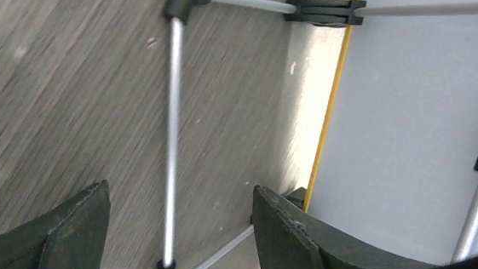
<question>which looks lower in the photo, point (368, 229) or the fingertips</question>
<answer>point (368, 229)</answer>
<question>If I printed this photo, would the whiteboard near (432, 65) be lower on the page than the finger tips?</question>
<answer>no</answer>
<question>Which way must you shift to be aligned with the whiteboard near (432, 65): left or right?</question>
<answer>right</answer>
